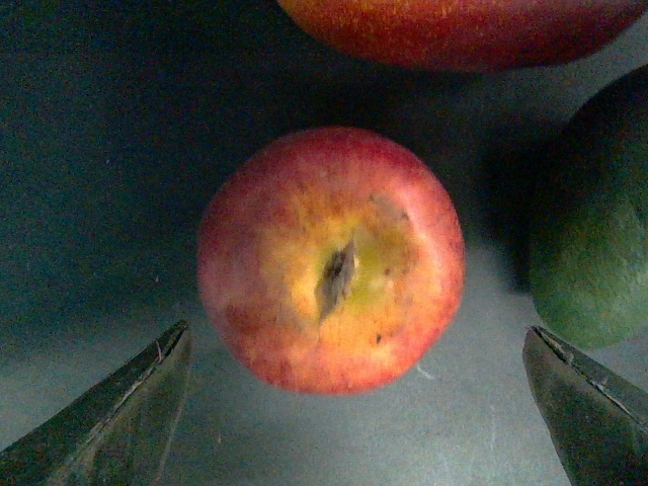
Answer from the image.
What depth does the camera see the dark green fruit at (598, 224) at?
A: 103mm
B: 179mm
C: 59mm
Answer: A
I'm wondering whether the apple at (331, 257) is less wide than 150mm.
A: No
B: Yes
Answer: B
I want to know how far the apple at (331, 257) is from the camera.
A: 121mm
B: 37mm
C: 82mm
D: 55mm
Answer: C
